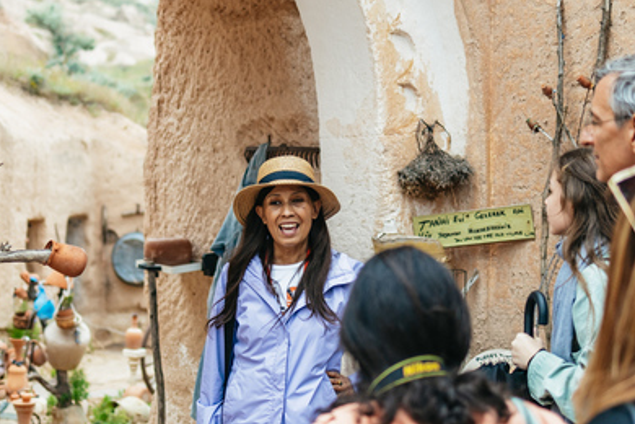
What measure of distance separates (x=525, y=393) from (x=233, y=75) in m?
2.58

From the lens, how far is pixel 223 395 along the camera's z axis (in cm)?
300

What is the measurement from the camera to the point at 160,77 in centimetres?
500

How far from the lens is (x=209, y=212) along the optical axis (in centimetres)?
473

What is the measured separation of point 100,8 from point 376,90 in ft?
81.8

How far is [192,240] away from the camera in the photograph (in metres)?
4.75

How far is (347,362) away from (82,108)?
1291cm

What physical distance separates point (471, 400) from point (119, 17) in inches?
1055

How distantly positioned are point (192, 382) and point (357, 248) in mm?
1396

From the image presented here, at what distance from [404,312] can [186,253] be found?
3131mm

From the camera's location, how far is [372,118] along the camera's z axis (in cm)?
364

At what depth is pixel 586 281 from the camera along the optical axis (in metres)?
2.31

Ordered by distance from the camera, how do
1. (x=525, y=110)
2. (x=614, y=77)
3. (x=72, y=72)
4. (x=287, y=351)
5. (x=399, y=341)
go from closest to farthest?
(x=399, y=341), (x=614, y=77), (x=287, y=351), (x=525, y=110), (x=72, y=72)

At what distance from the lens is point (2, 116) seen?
1355 centimetres

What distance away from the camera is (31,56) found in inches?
718

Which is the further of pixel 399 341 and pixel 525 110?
pixel 525 110

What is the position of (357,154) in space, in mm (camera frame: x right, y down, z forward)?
(146, -214, 3695)

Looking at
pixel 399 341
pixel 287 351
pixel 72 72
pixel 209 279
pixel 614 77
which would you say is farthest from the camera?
pixel 72 72

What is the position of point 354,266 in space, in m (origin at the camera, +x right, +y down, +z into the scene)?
(0.11, 0.16, 3.02)

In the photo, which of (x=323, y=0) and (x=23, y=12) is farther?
(x=23, y=12)

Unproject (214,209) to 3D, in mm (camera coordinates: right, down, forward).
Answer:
(-493, -12, 4722)

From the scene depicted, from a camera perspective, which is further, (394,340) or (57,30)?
(57,30)

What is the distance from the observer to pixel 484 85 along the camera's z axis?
12.3ft
